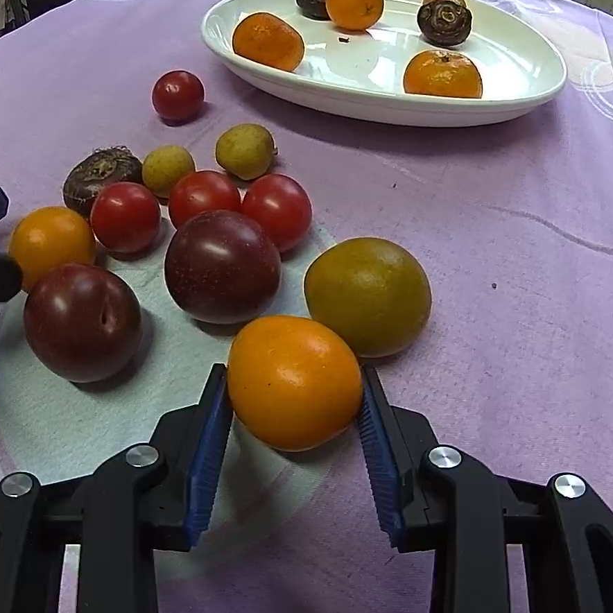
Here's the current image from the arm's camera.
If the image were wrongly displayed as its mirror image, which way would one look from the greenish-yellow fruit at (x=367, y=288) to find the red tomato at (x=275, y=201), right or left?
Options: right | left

right

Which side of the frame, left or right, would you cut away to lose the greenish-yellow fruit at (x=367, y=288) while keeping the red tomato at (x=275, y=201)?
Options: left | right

right

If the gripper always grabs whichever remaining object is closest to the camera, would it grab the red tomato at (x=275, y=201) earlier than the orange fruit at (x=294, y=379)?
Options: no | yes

no

